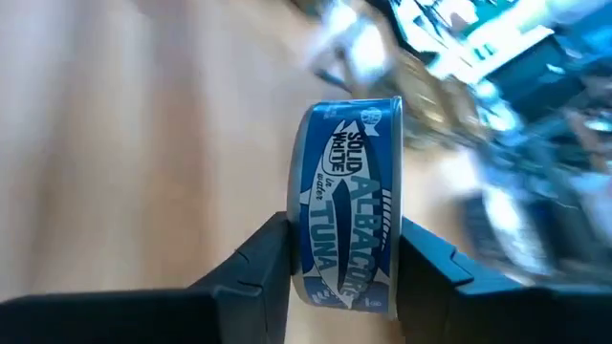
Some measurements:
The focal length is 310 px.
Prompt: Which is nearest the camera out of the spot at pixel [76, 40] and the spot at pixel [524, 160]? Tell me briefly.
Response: The closer one is the spot at pixel [76, 40].

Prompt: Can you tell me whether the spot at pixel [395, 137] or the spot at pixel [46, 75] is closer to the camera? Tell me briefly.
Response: That would be the spot at pixel [395, 137].

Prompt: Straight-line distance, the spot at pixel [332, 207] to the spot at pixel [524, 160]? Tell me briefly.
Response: ~3321 mm

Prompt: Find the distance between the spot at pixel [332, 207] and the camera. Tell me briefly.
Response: Looks like 89 mm.

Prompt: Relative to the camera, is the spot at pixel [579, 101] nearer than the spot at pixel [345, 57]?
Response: no

